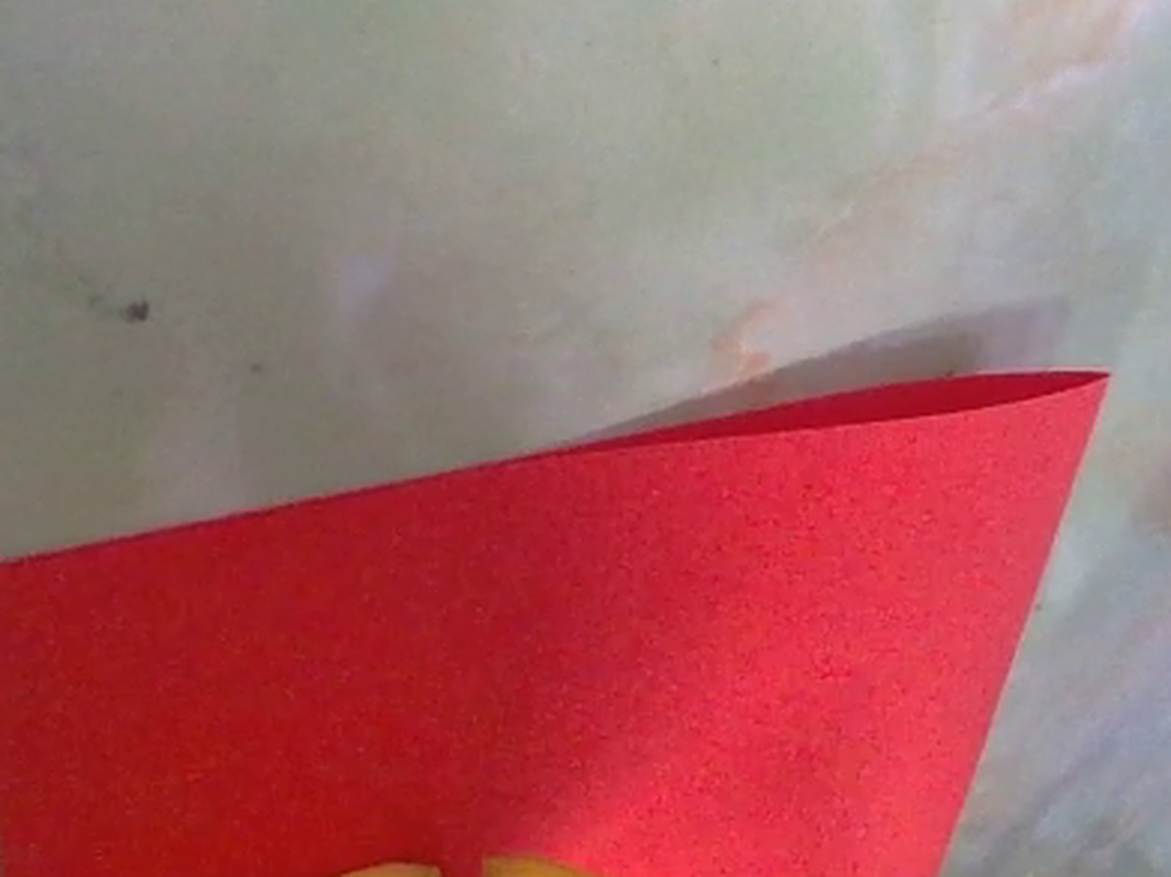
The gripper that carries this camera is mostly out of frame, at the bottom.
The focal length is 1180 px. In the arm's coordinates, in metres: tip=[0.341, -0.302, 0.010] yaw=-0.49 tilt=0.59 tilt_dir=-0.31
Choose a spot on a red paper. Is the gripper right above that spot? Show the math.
Red paper: at (693, 665)
Going straight down, the gripper lands at: (450, 839)
Offset right in the image ≈ 0.021 m
Offset up in the image ≈ 0.012 m
Image right, in the arm's axes = (cos(yaw), sin(yaw)) = (cos(-0.49), sin(-0.49)) = (0.882, -0.471)
Image up, in the arm's axes = (-sin(yaw), cos(yaw)) = (0.471, 0.882)
Move = offset right × image right + offset up × image up = 0.021 × (0.882, -0.471) + 0.012 × (0.471, 0.882) = (0.024, 0.001) m
Target = tip + move = (0.341, -0.302) + (0.024, 0.001) = (0.365, -0.301) m
Distance to move = √(0.024² + 0.001²) = 0.024 m
Lined up (within 0.02 m)? 0.024 ≥ 0.02, so no
